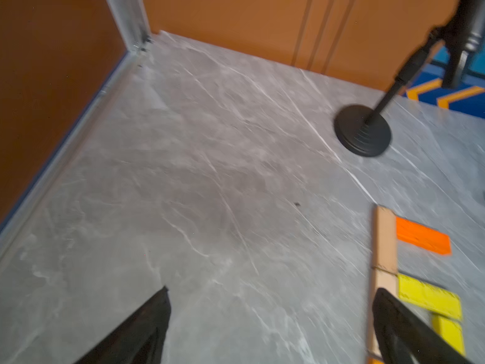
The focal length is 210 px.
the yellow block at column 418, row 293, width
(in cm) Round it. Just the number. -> 3
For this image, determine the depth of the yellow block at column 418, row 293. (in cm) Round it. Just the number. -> 27
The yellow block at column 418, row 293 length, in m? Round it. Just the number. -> 0.09
